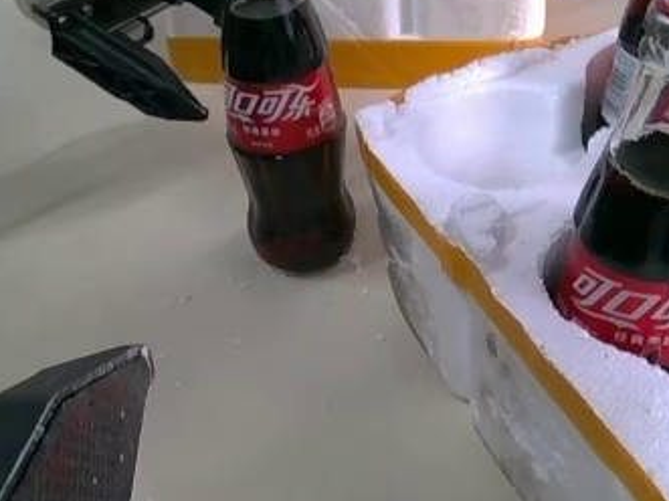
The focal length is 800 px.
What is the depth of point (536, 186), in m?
0.283
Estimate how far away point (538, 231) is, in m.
0.265
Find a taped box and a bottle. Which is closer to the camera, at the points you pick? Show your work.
Taped box: at (615, 455), depth ≈ 20.7 cm
Bottle: at (277, 81), depth ≈ 32.6 cm
Depths: 20.7 < 32.6
Answer: taped box
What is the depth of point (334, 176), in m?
0.369
